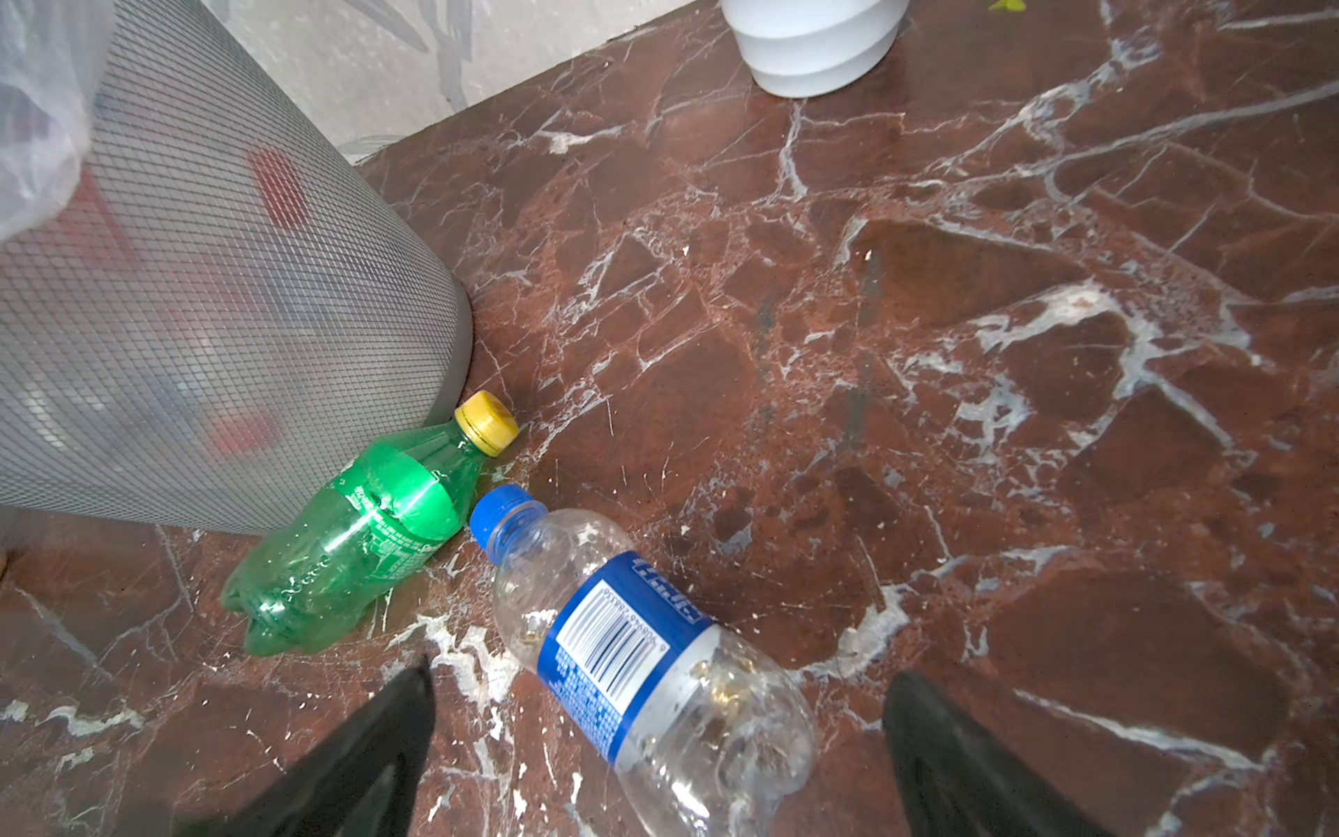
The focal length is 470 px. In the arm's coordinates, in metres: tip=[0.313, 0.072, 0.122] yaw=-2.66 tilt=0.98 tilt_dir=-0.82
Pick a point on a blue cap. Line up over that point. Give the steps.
Blue cap: pixel (509, 495)
Spot straight below the gripper: (718, 683)
Error right in the image: about -0.094 m
Error up in the image: about 0.071 m
Image right, in the arm's axes = (cos(yaw), sin(yaw)) = (cos(-2.66), sin(-2.66)) = (-0.886, -0.463)
Image up, in the arm's axes = (-sin(yaw), cos(yaw)) = (0.463, -0.886)
Move = error right * image right + error up * image up = -0.094 * (-0.886, -0.463) + 0.071 * (0.463, -0.886) = (0.116, -0.019) m
New position = tip + move = (0.313, 0.072) + (0.116, -0.019) = (0.429, 0.053) m
Distance to move = sqrt(0.116^2 + (-0.019)^2) = 0.118 m
Lined up before the move (within 0.02 m)? 0.118 >= 0.02, so no
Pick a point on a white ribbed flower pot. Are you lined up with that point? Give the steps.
White ribbed flower pot: pixel (811, 44)
Spot straight below the gripper: (718, 683)
Error right in the image: about 0.071 m
Error up in the image: about 0.293 m
Image right, in the arm's axes = (cos(yaw), sin(yaw)) = (cos(-2.66), sin(-2.66)) = (-0.886, -0.463)
Image up, in the arm's axes = (-sin(yaw), cos(yaw)) = (0.463, -0.886)
Move = error right * image right + error up * image up = 0.071 * (-0.886, -0.463) + 0.293 * (0.463, -0.886) = (0.073, -0.292) m
New position = tip + move = (0.313, 0.072) + (0.073, -0.292) = (0.386, -0.220) m
Distance to move = sqrt(0.073^2 + (-0.292)^2) = 0.301 m
Lined up (within 0.02 m)? 0.301 >= 0.02, so no
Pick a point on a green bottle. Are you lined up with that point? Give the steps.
Green bottle: pixel (383, 515)
Spot straight below the gripper: (718, 683)
Error right in the image: about -0.156 m
Error up in the image: about 0.067 m
Image right, in the arm's axes = (cos(yaw), sin(yaw)) = (cos(-2.66), sin(-2.66)) = (-0.886, -0.463)
Image up, in the arm's axes = (-sin(yaw), cos(yaw)) = (0.463, -0.886)
Move = error right * image right + error up * image up = -0.156 * (-0.886, -0.463) + 0.067 * (0.463, -0.886) = (0.169, 0.013) m
New position = tip + move = (0.313, 0.072) + (0.169, 0.013) = (0.482, 0.085) m
Distance to move = sqrt(0.169^2 + 0.013^2) = 0.169 m
Lined up (within 0.02 m)? 0.169 >= 0.02, so no
